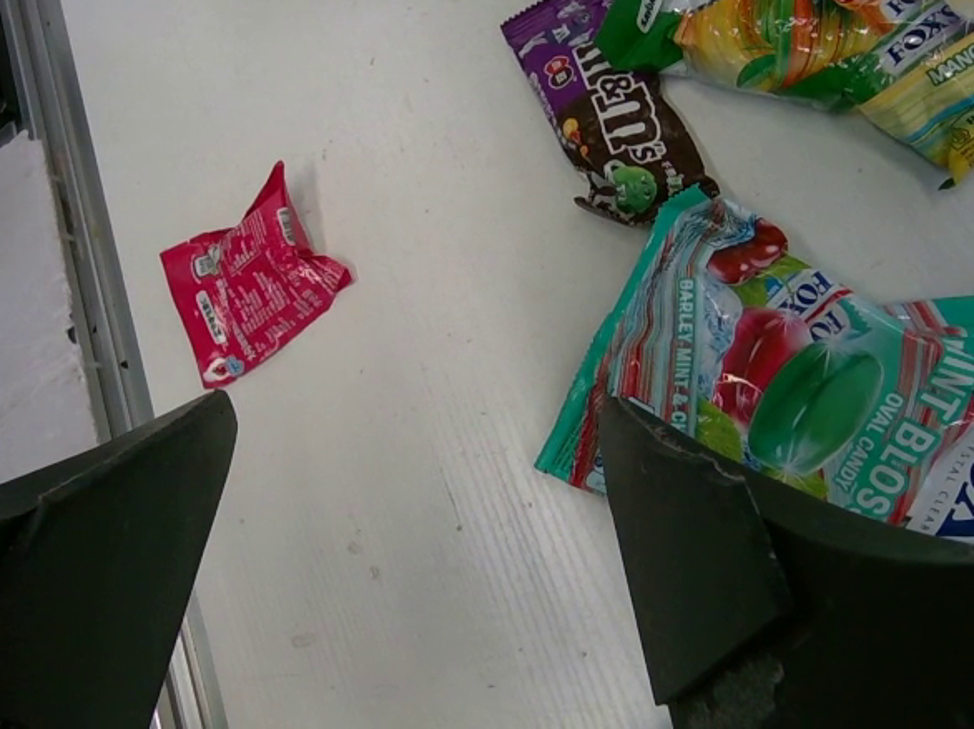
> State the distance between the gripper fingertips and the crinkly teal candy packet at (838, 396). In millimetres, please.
About 155 mm.
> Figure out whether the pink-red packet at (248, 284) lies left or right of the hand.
Left.
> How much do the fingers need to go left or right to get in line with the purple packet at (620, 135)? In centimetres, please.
8.0 cm to the right.
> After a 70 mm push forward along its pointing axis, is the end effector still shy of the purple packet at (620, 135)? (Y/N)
Y.
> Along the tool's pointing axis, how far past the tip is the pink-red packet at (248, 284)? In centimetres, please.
About 15.9 cm.
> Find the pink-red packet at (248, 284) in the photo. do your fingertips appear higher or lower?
Lower.
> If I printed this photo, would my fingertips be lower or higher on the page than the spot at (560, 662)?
Higher.
